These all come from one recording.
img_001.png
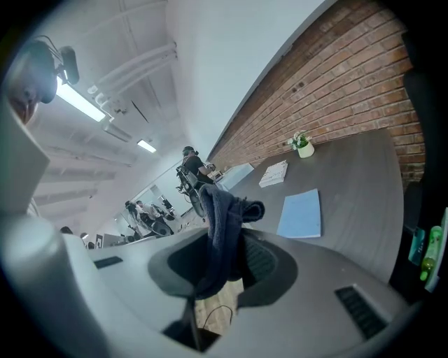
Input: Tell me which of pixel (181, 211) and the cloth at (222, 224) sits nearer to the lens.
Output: The cloth at (222, 224).
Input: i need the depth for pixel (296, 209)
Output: Approx. 34.9 cm.
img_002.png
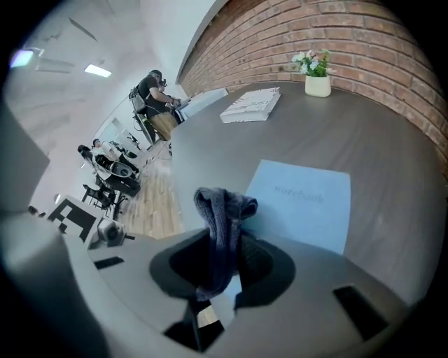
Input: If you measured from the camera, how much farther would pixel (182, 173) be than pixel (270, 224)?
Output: Approx. 16.9 cm.
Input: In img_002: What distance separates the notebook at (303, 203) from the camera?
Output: Approx. 12.0 cm.
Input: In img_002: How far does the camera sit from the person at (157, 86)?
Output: Approx. 93.1 cm.
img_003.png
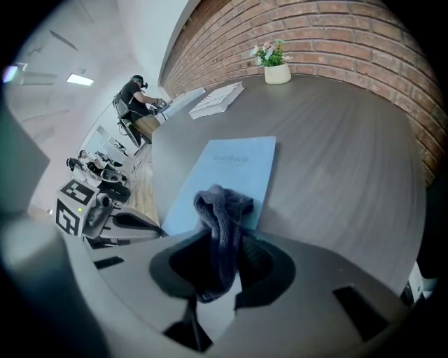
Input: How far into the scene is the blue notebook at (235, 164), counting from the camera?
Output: Approx. 17.3 cm.
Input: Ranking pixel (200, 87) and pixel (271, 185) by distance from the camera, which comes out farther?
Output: Pixel (200, 87).
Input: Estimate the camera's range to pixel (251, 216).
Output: Approx. 12.2 cm.
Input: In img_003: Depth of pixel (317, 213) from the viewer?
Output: Approx. 9.5 cm.
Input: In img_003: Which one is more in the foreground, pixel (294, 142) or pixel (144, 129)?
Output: Pixel (294, 142).
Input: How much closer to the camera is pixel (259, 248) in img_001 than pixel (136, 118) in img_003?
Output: 97.9 cm.
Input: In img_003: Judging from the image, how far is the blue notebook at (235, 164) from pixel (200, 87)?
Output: Approx. 156.6 cm.
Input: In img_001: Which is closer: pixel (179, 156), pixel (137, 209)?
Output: Pixel (137, 209).
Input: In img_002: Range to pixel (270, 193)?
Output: Approx. 15.0 cm.
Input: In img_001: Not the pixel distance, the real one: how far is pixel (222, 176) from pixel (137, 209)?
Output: Approx. 208.8 cm.
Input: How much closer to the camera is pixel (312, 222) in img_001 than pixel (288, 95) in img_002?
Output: 8.6 cm.
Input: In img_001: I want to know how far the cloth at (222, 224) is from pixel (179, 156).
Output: Approx. 479.5 cm.
